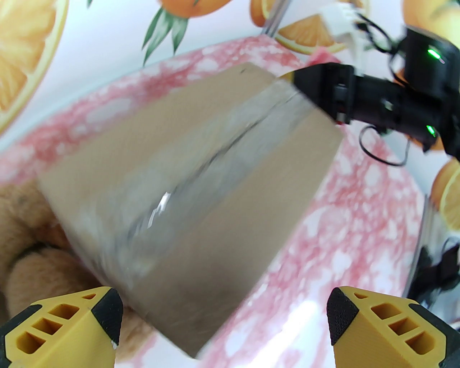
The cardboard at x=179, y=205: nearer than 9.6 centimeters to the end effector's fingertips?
yes
